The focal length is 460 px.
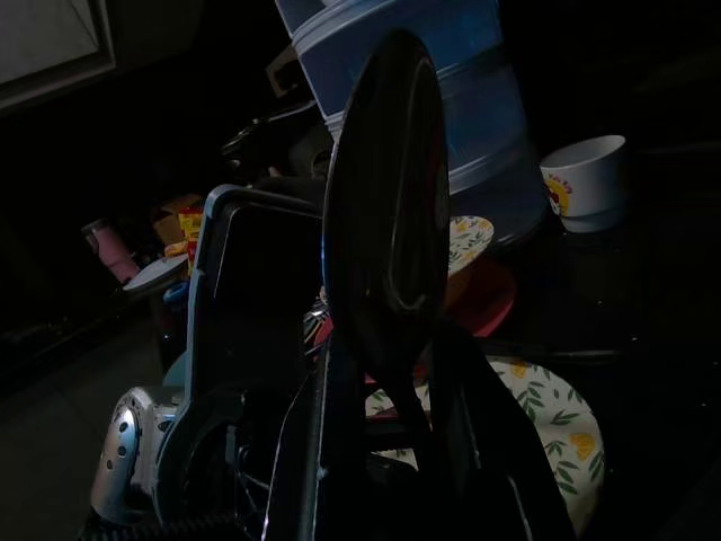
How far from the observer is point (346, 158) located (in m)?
0.078

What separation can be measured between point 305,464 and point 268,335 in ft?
0.418

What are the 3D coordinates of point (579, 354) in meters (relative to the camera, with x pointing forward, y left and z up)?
(0.337, -0.168, -0.071)

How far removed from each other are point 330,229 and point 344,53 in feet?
1.574

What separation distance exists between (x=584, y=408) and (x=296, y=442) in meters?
0.273

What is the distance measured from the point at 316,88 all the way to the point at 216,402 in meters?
0.464

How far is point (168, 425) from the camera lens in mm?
225

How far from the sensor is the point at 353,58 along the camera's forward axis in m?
0.502

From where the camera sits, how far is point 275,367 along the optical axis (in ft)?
0.619

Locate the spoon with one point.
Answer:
(382, 224)

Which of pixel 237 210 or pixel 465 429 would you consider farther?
pixel 237 210

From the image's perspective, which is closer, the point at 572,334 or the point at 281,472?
the point at 281,472

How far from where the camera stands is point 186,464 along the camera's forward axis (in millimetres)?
158

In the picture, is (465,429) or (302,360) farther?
(302,360)

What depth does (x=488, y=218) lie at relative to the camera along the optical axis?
20.98 inches

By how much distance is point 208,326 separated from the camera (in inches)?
6.97

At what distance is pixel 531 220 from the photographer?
1.793 feet

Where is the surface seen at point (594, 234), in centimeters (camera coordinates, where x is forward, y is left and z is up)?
(49.3, -26.2, 2.8)
